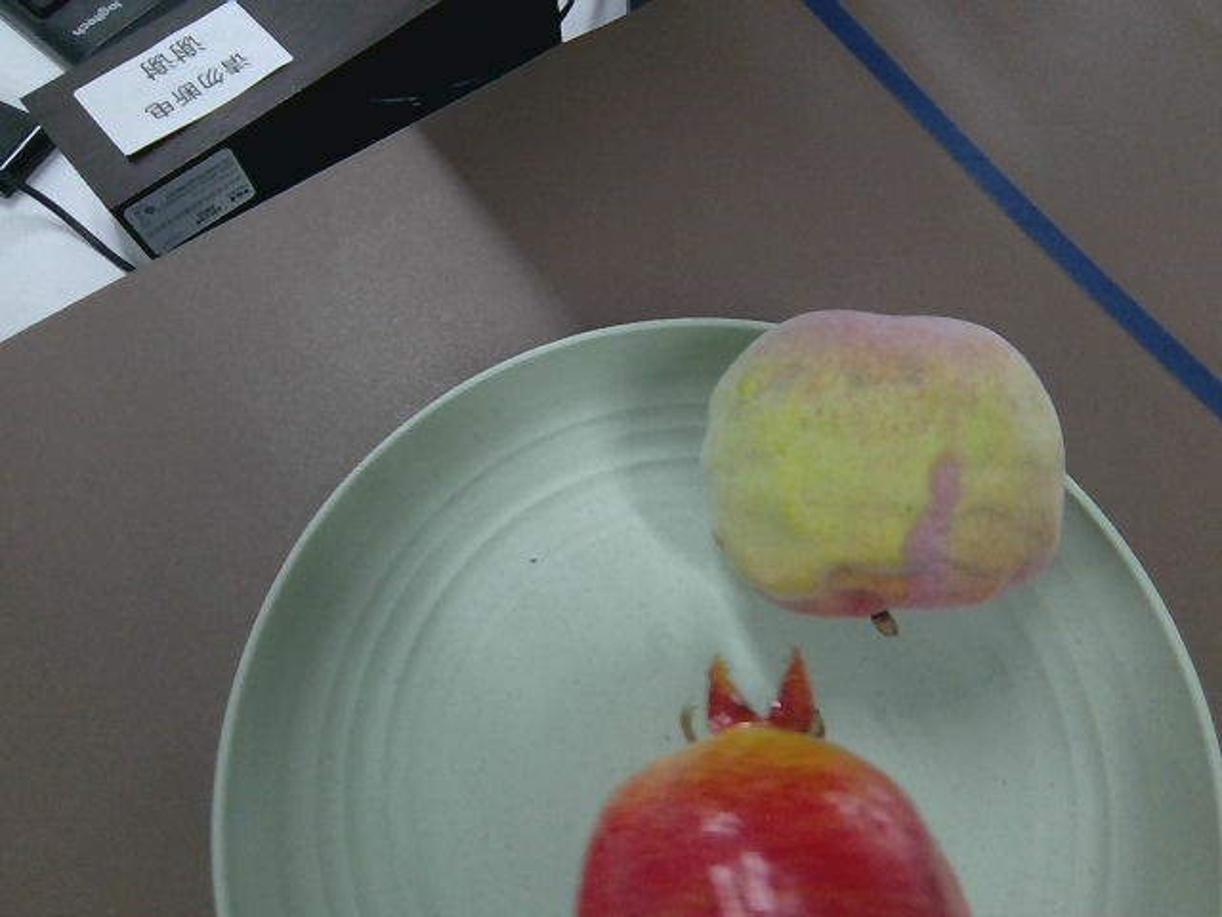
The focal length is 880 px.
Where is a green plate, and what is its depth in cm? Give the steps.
Location: (480, 648)
Opposite edges: (256, 618), (1169, 618)
Size in pixels = 1169 - 256 = 913 px
Actual size ≈ 22.3 cm
Depth = focal length * actual size / size in pixels = 880 * 22.3 / 913 = 21.5 cm
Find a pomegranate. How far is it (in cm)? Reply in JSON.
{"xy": [764, 830], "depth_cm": 16.2}
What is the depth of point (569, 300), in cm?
28.3
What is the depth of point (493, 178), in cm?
30.3
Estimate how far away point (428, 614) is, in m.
0.240
